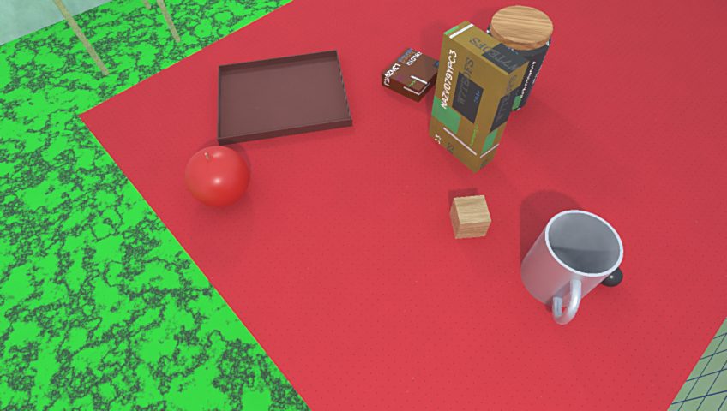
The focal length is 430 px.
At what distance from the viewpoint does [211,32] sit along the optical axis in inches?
87.33

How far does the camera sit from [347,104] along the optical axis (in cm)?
67.3

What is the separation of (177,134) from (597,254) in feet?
1.999

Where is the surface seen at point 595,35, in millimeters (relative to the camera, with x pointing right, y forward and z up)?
(417, 767, 306)

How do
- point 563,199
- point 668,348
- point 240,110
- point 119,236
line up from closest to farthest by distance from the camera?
1. point 668,348
2. point 563,199
3. point 240,110
4. point 119,236

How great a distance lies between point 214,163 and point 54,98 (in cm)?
197.0

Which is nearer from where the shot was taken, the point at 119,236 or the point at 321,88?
the point at 321,88

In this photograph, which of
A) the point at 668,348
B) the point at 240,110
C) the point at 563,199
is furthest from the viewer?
the point at 240,110

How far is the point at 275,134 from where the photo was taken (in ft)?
2.144

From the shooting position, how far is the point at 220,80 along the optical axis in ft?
2.370

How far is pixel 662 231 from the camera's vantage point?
0.553m

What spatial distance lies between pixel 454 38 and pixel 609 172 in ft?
1.000

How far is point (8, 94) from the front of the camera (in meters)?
2.011

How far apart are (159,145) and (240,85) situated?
0.545 feet

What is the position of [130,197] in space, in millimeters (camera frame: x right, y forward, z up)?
(-915, 1676, 32)

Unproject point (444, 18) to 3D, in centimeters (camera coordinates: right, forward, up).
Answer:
(15.3, 80.6, 35.4)

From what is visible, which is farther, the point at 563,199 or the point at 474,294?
the point at 563,199

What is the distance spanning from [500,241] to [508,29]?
285 millimetres

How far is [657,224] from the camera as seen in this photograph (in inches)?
22.01

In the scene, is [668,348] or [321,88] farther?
[321,88]

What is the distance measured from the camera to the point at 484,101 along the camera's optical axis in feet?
1.675

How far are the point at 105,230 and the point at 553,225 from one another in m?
1.628

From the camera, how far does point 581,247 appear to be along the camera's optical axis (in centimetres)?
50.9
